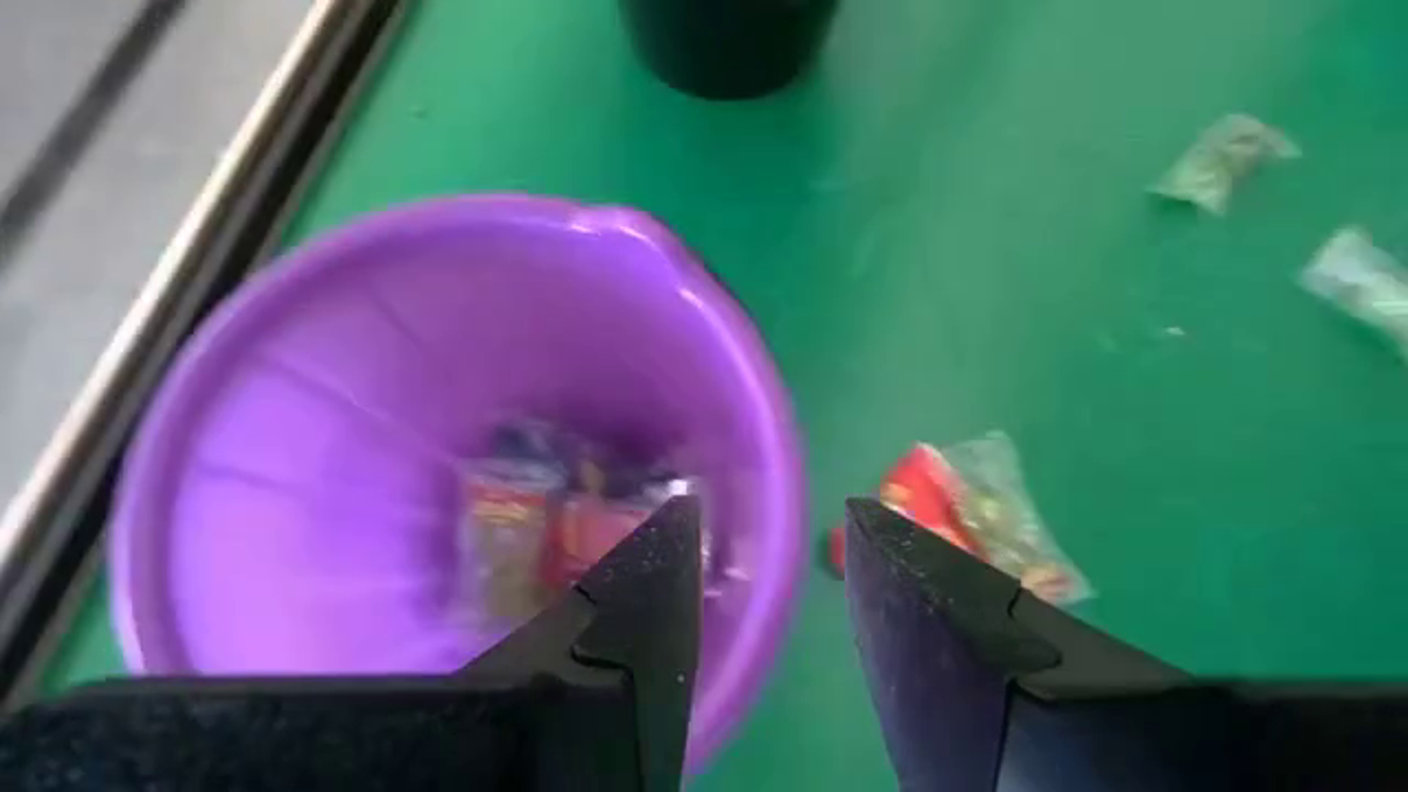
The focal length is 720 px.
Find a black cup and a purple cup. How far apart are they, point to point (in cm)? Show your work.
Black cup: at (727, 47), depth ≈ 31.8 cm
Purple cup: at (480, 309), depth ≈ 22.9 cm
Offset across the image ≈ 15.2 cm
Depth offset = 31.8 - 22.9 = 8.9 cm
Total distance = √(offset across the image² + depth offset²) = √(15.2² + 8.9²) = 17.6 cm
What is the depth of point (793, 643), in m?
0.293
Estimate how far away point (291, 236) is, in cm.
33.9
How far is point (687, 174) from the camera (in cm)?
35.0
